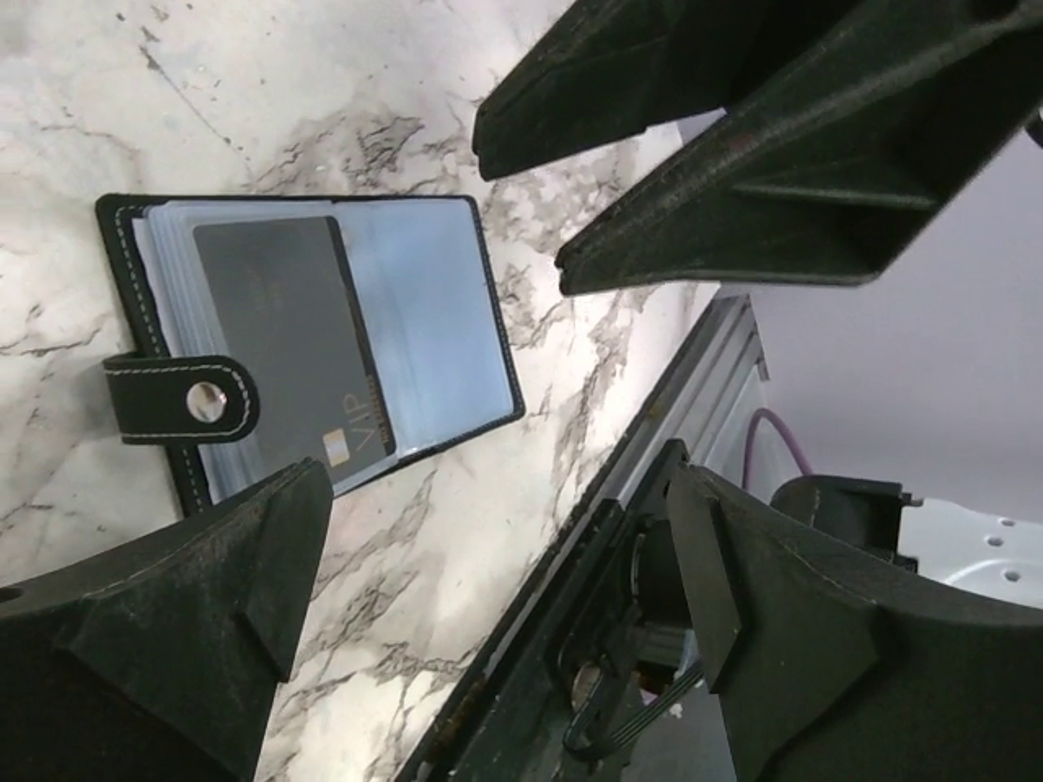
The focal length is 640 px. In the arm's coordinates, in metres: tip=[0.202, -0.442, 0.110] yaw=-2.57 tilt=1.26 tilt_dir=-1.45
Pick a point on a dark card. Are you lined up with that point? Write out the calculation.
Dark card: pixel (284, 294)
Where the gripper would land if lowered straight down: (265, 484)
Error right in the image: about -0.008 m (as if seen from straight overhead; perspective puts the point's pixel right of the landing spot)
Error up in the image: about 0.058 m
Image right, in the arm's axes = (cos(yaw), sin(yaw)) = (cos(-2.57), sin(-2.57)) = (-0.841, -0.541)
Image up, in the arm's axes = (-sin(yaw), cos(yaw)) = (0.541, -0.841)
Move = error right * image right + error up * image up = -0.008 * (-0.841, -0.541) + 0.058 * (0.541, -0.841) = (0.038, -0.044) m
New position = tip + move = (0.202, -0.442) + (0.038, -0.044) = (0.240, -0.486) m
Length of the move = sqrt(0.038^2 + (-0.044)^2) = 0.058 m
Lined up (within 0.02 m)? 0.058 >= 0.02, so no
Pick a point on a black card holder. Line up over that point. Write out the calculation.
Black card holder: pixel (154, 383)
Where the gripper would land if lowered straight down: (265, 484)
Error right in the image: about -0.048 m
Error up in the image: about 0.022 m
Image right, in the arm's axes = (cos(yaw), sin(yaw)) = (cos(-2.57), sin(-2.57)) = (-0.841, -0.541)
Image up, in the arm's axes = (-sin(yaw), cos(yaw)) = (0.541, -0.841)
Move = error right * image right + error up * image up = -0.048 * (-0.841, -0.541) + 0.022 * (0.541, -0.841) = (0.052, 0.007) m
New position = tip + move = (0.202, -0.442) + (0.052, 0.007) = (0.254, -0.435) m
Length of the move = sqrt(0.052^2 + 0.007^2) = 0.052 m
Lined up before moving (within 0.02 m)? 0.052 >= 0.02, so no
